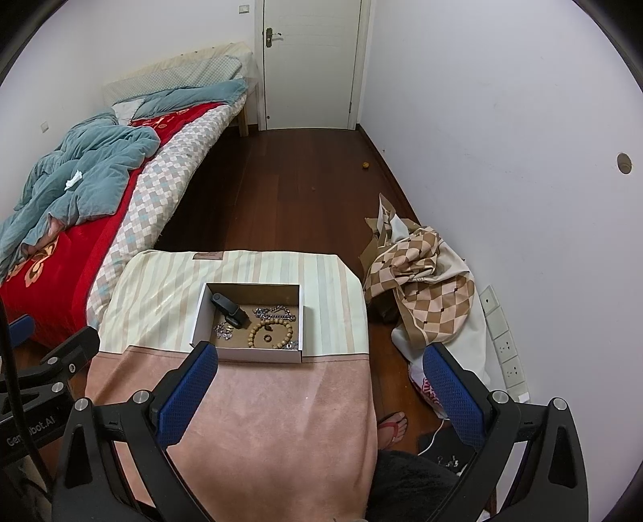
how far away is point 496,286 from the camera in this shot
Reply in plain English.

The range from the camera to point 496,286 is 665 millimeters.

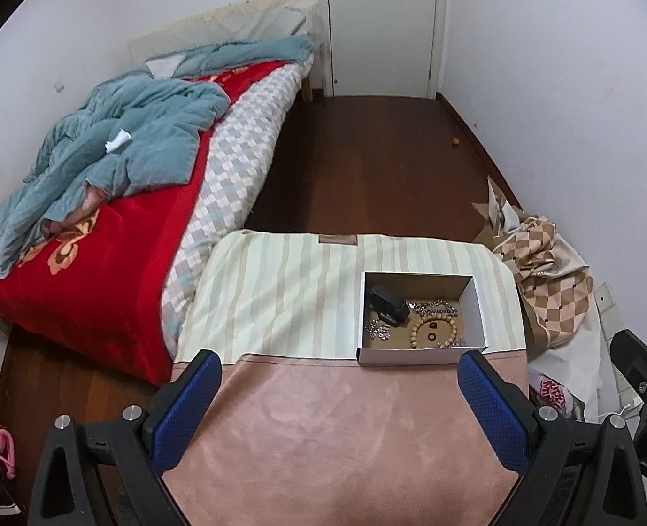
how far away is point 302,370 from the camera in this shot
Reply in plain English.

The range from the camera to point 302,370 is 404 millimeters.

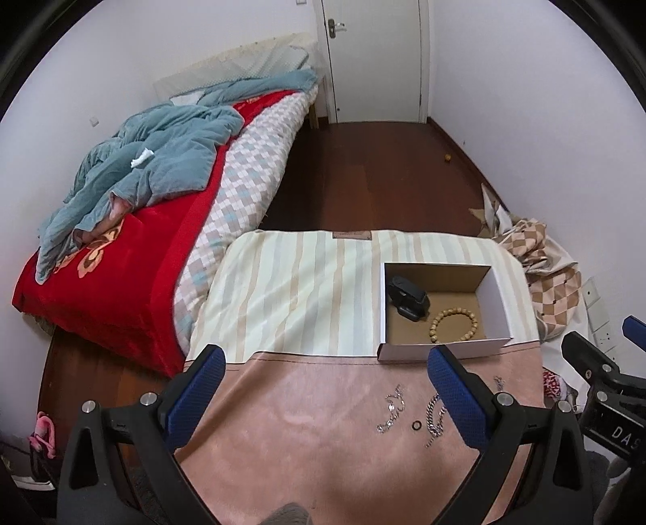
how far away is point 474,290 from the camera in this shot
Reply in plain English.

The range from the camera to point 474,290 is 361 millimeters.

